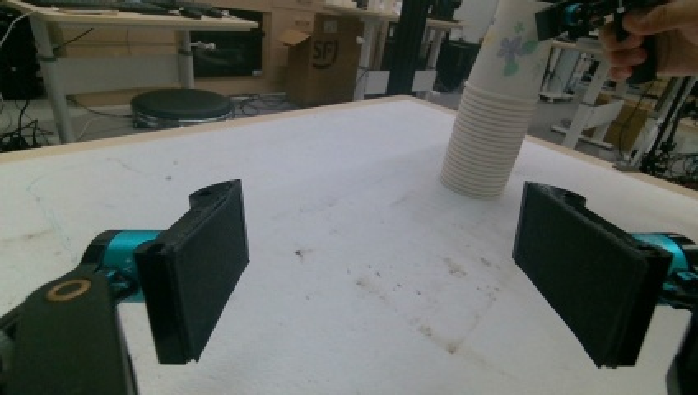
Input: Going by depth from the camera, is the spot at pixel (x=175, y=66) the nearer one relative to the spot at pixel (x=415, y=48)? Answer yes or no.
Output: no
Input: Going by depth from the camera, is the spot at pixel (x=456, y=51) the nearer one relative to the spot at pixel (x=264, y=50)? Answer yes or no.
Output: no
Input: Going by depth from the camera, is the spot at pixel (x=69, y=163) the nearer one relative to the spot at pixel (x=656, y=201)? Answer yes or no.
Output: yes
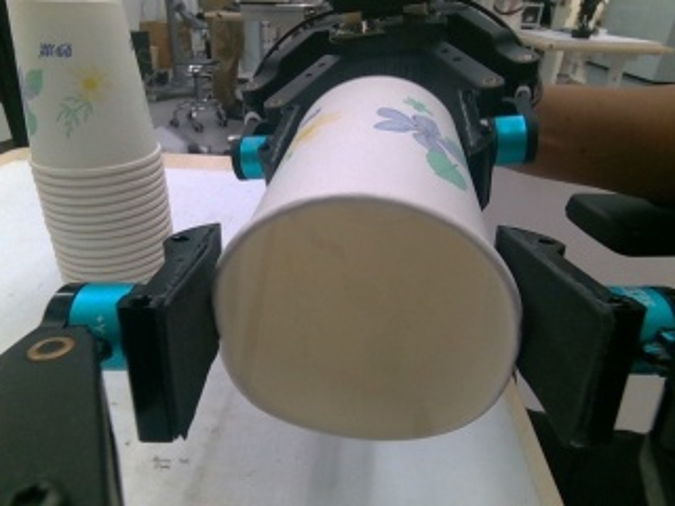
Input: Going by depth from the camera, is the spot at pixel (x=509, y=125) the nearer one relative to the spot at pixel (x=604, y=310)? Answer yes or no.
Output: no
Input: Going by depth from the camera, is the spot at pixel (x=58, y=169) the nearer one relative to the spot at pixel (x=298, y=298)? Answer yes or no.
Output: no
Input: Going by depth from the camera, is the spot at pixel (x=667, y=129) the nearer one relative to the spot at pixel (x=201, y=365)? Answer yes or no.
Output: no
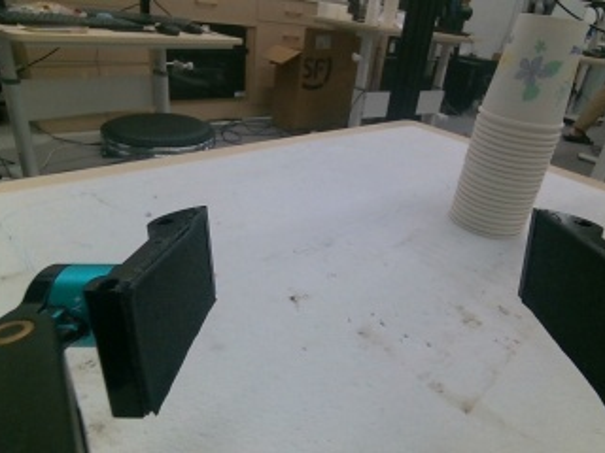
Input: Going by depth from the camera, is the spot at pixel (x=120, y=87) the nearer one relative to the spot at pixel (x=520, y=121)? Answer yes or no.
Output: no
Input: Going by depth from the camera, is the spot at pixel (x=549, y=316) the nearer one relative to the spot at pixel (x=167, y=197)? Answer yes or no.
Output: yes
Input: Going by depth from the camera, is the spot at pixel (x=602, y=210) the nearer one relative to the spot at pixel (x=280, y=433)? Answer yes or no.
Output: no
